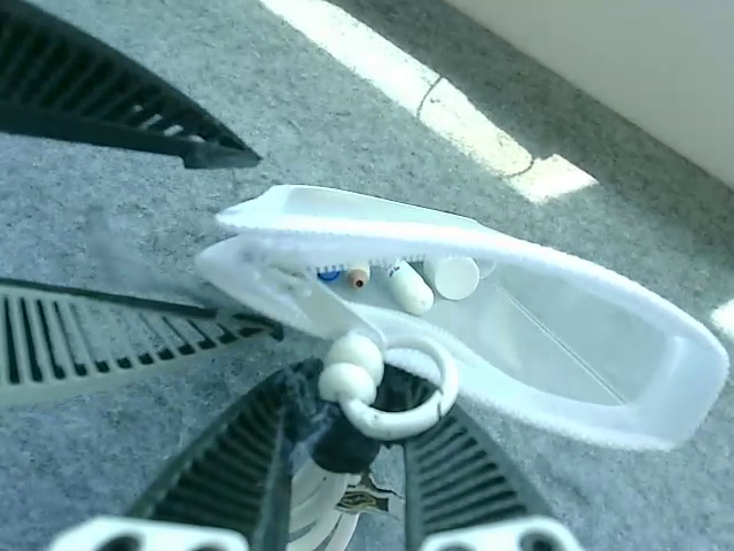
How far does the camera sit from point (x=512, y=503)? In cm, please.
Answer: 8.2 cm.
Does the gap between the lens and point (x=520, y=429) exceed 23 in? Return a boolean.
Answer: False
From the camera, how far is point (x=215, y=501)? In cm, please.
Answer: 7.8 cm.
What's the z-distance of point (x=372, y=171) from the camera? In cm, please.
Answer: 34.5 cm.
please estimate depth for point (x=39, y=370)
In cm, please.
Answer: 10.0 cm.
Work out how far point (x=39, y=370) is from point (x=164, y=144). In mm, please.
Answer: 52 mm.
